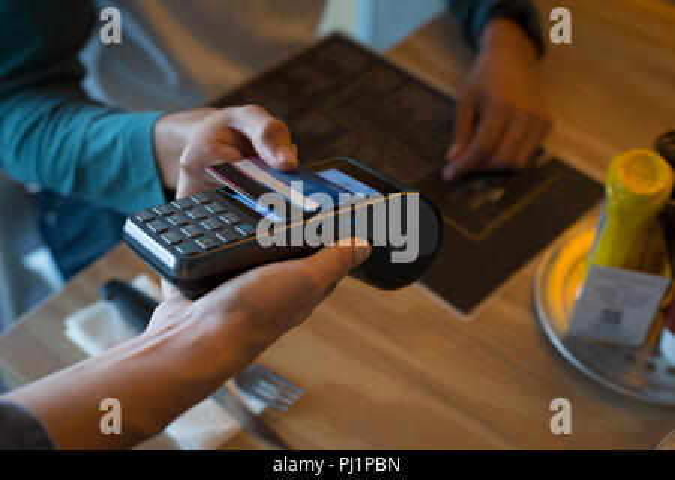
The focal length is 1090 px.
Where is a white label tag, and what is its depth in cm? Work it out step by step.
Position in the image: (617, 305)
Edges: (567, 329), (669, 281)
Size in the image = √((669 - 567)² + (329 - 281)²) = 113 px
Real size ≈ 7.6 cm
Distance from the camera = focal length · real size / size in the image = 1090 · 7.6 / 113 = 73.3 cm
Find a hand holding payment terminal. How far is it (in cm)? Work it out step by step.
Position in the image: (287, 224)
Edges: (125, 233), (440, 218)
Size in the image = √((440 - 125)² + (233 - 218)²) = 315 px
Real size ≈ 18.6 cm
Distance from the camera = focal length · real size / size in the image = 1090 · 18.6 / 315 = 64.4 cm
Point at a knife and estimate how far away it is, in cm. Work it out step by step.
Position in the image: (248, 417)
Edges: (216, 390), (291, 449)
Size in the image = √((291 - 216)² + (449 - 390)²) = 95 px
Real size ≈ 6.4 cm
Distance from the camera = focal length · real size / size in the image = 1090 · 6.4 / 95 = 73.4 cm
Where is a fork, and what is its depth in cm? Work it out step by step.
Position in the image: (269, 387)
Edges: (239, 374), (297, 399)
Size in the image = √((297 - 239)² + (399 - 374)²) = 63 px
Real size ≈ 4.4 cm
Distance from the camera = focal length · real size / size in the image = 1090 · 4.4 / 63 = 76.1 cm
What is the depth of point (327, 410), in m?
0.746
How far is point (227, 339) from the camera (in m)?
0.598
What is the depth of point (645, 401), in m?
0.741
